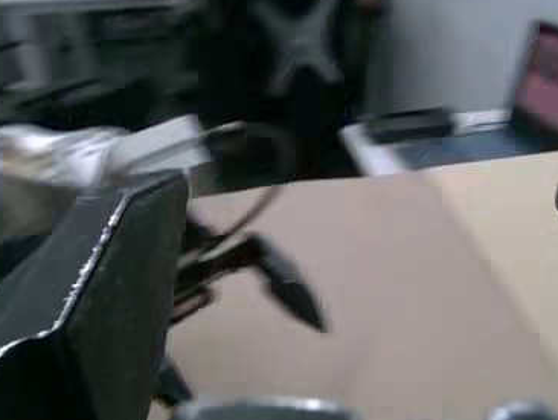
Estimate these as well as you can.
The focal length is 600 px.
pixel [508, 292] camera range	0.50 m
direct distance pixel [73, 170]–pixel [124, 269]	0.30 m
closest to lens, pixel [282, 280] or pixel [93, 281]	Pixel [93, 281]
